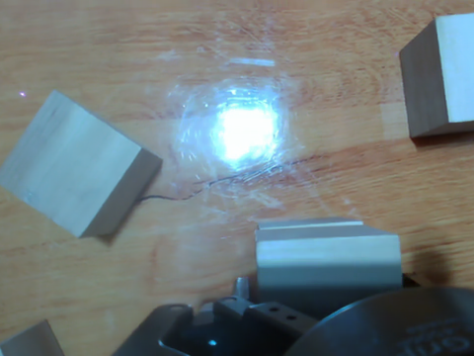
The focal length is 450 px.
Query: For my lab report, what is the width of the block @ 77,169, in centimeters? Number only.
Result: 7.8
